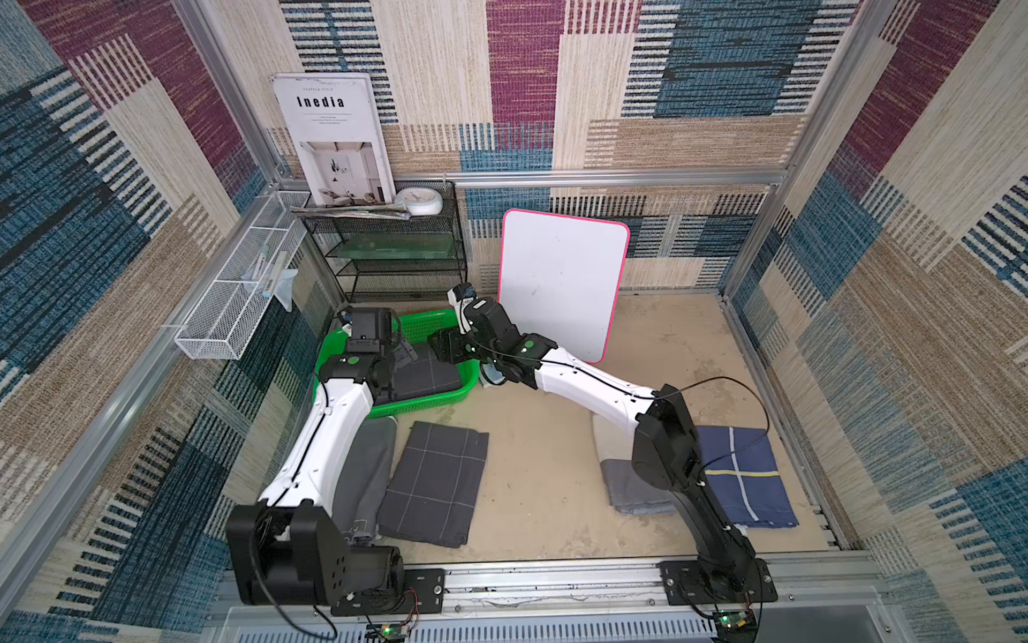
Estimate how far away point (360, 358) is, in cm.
57.9
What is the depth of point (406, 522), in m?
0.815
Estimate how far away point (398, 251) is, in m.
0.953
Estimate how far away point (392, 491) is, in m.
0.851
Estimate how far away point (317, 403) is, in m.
0.520
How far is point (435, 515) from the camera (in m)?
0.826
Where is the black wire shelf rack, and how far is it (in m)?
(420, 256), 0.953 m
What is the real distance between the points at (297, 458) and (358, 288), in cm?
76.2
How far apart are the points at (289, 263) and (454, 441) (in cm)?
51.4
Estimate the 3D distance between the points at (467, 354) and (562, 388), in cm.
22.1
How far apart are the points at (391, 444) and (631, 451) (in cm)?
56.9
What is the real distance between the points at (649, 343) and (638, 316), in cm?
9.9
